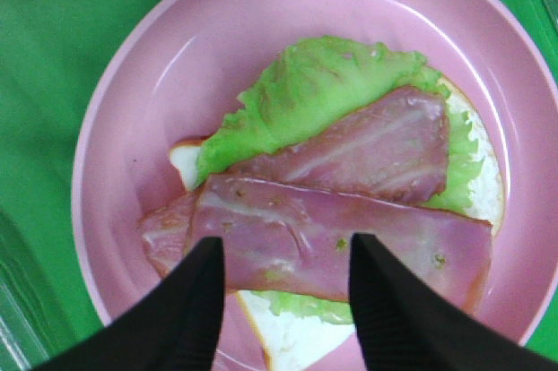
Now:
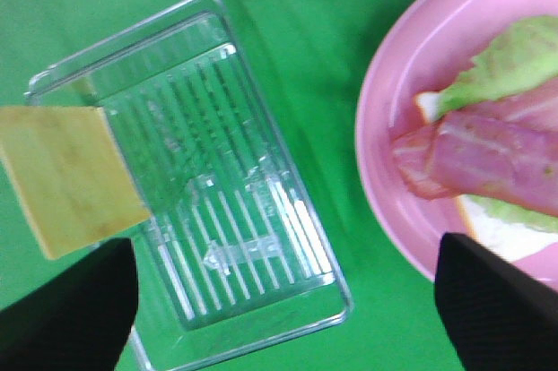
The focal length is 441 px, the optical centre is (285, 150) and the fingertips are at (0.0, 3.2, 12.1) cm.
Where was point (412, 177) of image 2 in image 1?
[170, 271]
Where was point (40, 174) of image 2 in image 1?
out of view
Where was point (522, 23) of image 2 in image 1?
[300, 47]
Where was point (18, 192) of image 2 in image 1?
out of view
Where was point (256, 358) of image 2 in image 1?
out of view
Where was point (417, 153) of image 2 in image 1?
[175, 237]
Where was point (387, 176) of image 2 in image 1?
[138, 271]
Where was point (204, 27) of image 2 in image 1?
out of view
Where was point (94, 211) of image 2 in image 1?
out of view
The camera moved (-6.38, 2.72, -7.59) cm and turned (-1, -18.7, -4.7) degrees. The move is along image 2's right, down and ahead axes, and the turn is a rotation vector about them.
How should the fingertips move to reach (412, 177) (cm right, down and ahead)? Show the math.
Match in image 1: (170, 271)
Lens distortion: small
With the camera's turn undone = (170, 271) rotated by (1, 18.7, 4.7) degrees = (308, 255)
Disparity in x = 308 − 412 = -104 px
Pixels from centre = 308 − 285 = 23 px
Depth = (focal length × move right − pixels from centre × move ahead) ÷ disparity = (441 × (-6.38) − 23 × (-7.59)) ÷ (-104) = (-2813.58 − (-174.57)) ÷ (-104) = -2639.01 ÷ (-104) = 25.4 cm
Right of the camera = (x − centre x) × depth ÷ focal length = (412 − 285) × 25.4 ÷ 441 = 7.3 cm
Down from the camera = (y − centre y) × depth ÷ focal length = (177 − 150) × 25.4 ÷ 441 = 1.6 cm
From the fingertips = (right, down, depth) − fingertips = (7.3, 1.6, 25.4) − (0.0, 3.2, 12.1) = (7.3, -1.6, 13.3) cm
If I closed now, would that point be between the fingertips? no
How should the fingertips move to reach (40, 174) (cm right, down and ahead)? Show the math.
Match in image 1: out of view, so can't triangulate
Depth by eye ≈ 25.2 cm
Right of the camera ≈ -13.8 cm
Down from the camera ≈ 1.3 cm
From the fingertips = (right, down, depth) − fingertips = (-13.8, 1.3, 25.2) − (0.0, 3.2, 12.1) = (-13.8, -1.9, 13.1) cm
If I closed now, would that point be between the fingertips? no
